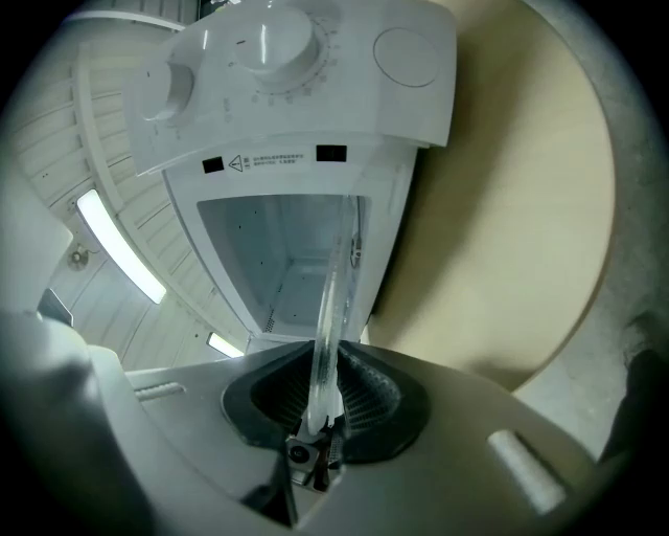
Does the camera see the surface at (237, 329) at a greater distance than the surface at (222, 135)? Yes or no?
yes
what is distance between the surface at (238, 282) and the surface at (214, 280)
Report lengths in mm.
about 37 millimeters
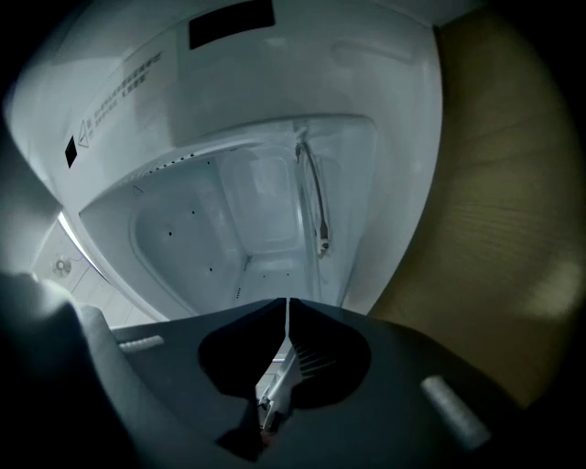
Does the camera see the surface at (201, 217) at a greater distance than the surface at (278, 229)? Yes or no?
no
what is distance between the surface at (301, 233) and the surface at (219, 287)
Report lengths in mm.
about 249 millimeters
